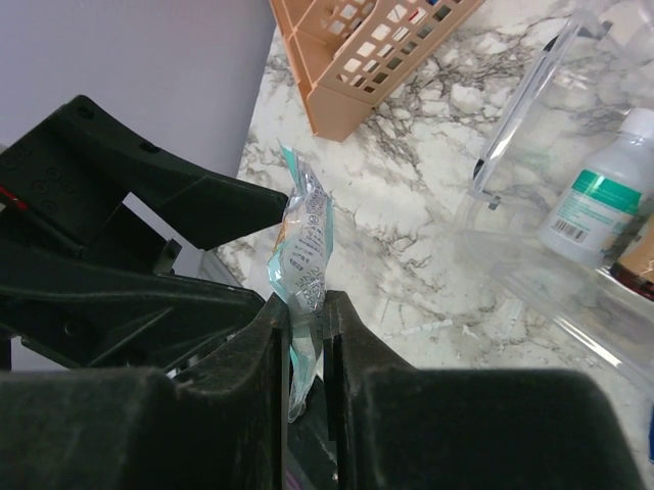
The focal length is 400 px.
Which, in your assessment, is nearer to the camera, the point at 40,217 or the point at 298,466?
the point at 40,217

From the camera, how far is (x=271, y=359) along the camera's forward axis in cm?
8.5

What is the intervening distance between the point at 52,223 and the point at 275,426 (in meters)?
0.15

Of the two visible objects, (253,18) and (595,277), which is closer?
(595,277)

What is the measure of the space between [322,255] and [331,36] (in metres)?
0.39

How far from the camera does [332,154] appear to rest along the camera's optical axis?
509mm

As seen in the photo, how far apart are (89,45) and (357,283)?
470 millimetres

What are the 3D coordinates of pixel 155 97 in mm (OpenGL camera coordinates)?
(-261, 225, -601)

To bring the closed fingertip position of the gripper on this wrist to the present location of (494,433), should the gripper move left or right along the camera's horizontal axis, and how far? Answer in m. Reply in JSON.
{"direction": "right", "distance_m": 0.020}

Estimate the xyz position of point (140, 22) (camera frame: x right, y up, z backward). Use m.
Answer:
(-0.258, 0.307, -0.546)

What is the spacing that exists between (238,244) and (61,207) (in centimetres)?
50.4

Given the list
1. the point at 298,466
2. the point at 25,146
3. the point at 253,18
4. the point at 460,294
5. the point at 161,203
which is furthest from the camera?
the point at 253,18

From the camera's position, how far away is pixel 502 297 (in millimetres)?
341

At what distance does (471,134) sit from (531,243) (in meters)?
0.11

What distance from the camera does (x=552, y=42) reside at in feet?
0.68

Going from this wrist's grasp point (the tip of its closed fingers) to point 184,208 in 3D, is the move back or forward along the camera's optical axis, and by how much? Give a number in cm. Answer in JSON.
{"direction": "forward", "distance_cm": 6.2}

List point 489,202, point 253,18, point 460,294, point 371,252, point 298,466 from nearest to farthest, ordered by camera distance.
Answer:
point 489,202 < point 460,294 < point 371,252 < point 298,466 < point 253,18

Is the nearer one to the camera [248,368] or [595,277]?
[248,368]

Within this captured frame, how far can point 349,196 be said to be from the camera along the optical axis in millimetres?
485

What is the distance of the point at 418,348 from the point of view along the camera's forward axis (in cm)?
40.4

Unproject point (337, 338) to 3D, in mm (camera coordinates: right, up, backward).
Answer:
(2, -22, -96)

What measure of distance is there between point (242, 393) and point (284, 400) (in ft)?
0.16

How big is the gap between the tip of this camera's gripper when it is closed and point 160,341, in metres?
0.08

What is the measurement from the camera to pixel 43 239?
181 mm

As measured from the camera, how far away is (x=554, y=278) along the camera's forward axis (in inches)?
12.18

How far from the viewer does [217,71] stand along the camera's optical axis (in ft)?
2.08

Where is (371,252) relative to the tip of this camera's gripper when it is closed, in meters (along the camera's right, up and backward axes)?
(0.055, 0.012, -0.307)
